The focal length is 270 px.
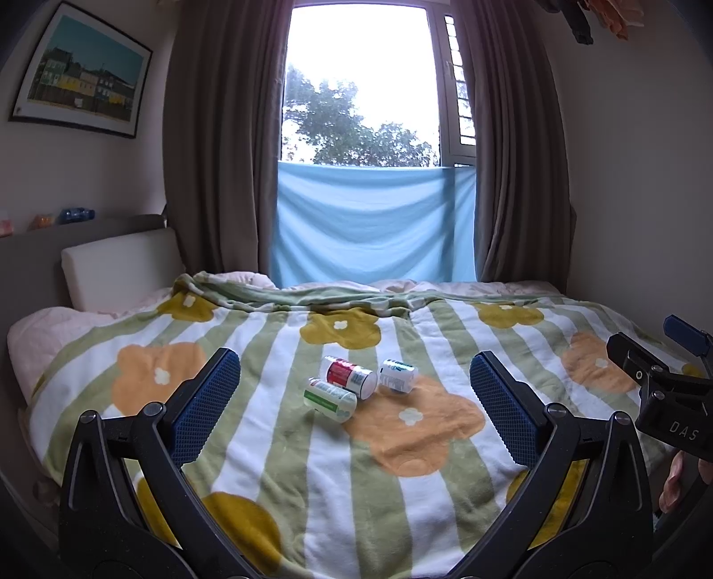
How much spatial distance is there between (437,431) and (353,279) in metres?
1.031

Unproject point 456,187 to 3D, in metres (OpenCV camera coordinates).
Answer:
(0.529, -0.454, 1.336)

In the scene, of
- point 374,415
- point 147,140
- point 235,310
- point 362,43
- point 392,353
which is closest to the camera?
point 374,415

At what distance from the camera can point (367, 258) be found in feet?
4.555

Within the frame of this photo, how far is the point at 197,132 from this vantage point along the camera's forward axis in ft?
3.350

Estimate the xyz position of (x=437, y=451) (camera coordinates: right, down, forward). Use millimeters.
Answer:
(135, 297, 372)

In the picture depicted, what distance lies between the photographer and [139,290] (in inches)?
32.00

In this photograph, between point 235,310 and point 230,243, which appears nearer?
point 235,310

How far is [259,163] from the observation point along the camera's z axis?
110.6 centimetres

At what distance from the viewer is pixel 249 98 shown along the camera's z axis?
38.42 inches

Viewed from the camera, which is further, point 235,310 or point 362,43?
point 362,43

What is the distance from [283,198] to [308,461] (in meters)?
1.199

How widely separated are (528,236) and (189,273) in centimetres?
171.6

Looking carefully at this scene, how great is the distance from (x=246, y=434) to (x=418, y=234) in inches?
47.61

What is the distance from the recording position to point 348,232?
1.361 meters

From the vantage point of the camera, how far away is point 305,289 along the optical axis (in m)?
1.020

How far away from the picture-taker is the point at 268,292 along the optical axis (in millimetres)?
958

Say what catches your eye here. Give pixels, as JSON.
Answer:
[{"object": "headboard", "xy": [37, 269]}]
